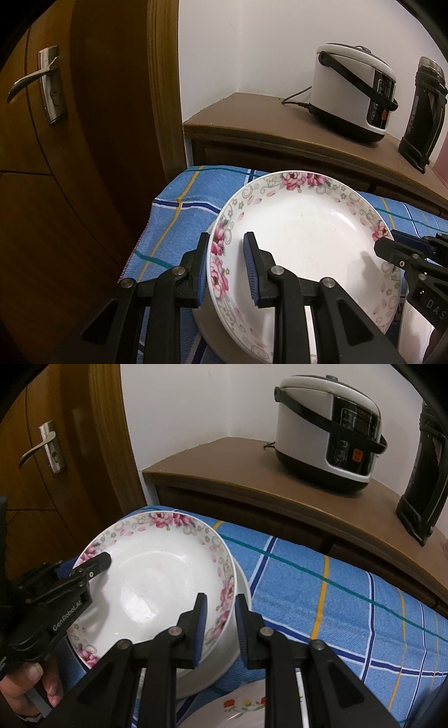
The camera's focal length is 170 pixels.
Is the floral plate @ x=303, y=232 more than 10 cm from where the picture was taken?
Yes
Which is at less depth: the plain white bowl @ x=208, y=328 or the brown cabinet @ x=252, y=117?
The plain white bowl
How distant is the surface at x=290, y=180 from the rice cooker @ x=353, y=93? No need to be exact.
25 cm
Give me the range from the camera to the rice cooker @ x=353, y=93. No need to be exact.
21 cm
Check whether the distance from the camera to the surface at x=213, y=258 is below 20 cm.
Yes
